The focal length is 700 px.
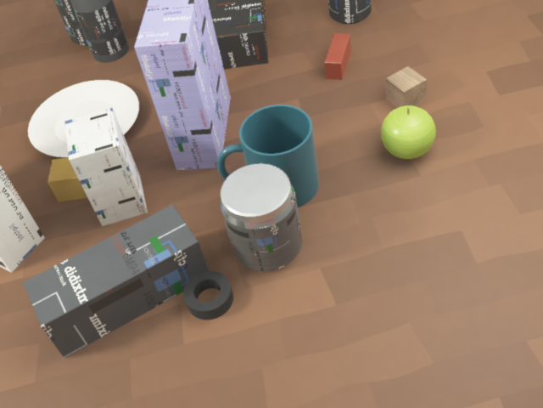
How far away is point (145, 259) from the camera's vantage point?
31.34 inches

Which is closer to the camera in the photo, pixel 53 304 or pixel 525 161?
pixel 53 304

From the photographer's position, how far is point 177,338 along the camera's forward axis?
0.805m

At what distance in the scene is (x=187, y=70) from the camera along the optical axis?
85.0 centimetres

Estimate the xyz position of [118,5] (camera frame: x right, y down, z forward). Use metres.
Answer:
(-0.283, -0.366, 1.293)

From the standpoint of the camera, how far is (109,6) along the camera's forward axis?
1.119m

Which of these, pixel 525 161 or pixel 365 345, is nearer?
pixel 365 345

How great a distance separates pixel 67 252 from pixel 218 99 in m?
0.294

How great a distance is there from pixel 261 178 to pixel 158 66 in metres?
0.191

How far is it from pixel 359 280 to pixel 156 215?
253 millimetres

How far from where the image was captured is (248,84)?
1.090 m

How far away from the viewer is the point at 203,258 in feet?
2.714

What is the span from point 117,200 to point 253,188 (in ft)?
0.695

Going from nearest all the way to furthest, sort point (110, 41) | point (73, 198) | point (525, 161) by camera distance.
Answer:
1. point (525, 161)
2. point (73, 198)
3. point (110, 41)

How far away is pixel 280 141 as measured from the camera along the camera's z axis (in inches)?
36.92

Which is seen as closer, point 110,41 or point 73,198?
point 73,198

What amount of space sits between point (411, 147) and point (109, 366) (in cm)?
45.6

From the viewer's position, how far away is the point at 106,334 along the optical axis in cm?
82.1

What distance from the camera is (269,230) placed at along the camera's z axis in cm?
78.8

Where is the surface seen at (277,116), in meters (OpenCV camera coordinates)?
(0.008, -0.112, 0.905)

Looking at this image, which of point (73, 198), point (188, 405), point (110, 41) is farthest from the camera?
point (110, 41)

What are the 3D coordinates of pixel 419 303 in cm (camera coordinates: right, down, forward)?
(16.8, 11.2, 79.2)

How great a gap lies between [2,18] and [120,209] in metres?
0.617
